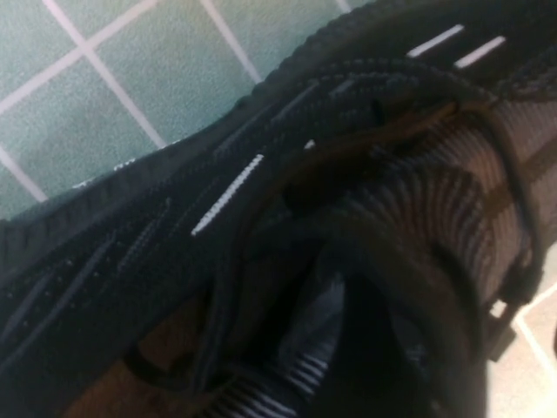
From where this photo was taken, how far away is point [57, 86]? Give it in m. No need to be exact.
about 0.17 metres
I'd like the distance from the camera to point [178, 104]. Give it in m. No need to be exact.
about 0.18 metres
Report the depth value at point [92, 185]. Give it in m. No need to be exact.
about 0.17 metres
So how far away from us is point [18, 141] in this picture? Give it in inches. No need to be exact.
about 7 inches
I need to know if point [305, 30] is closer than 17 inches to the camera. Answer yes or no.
yes
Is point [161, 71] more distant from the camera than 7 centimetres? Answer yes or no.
yes
